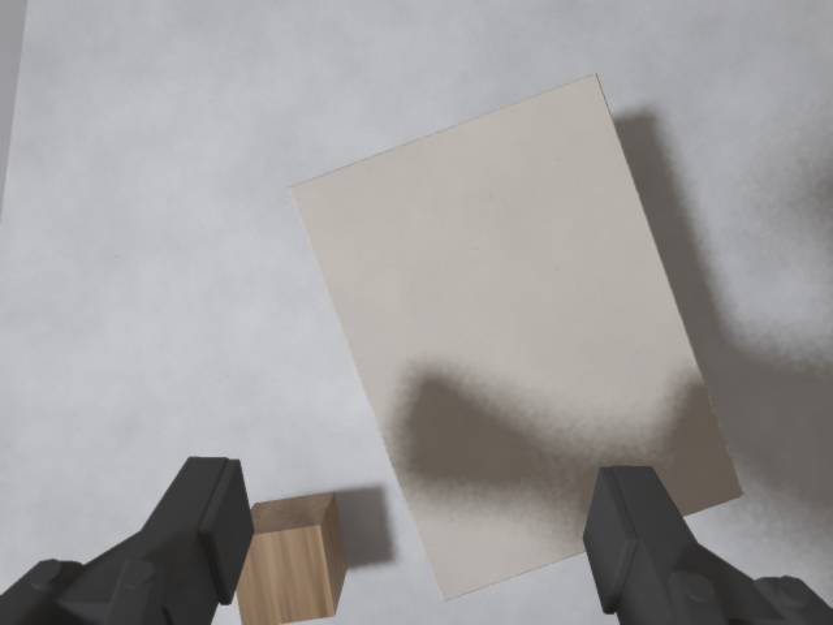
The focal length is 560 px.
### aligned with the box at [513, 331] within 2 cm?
no

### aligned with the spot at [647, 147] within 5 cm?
no

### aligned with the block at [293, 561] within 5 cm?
no

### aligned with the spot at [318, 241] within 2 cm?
no

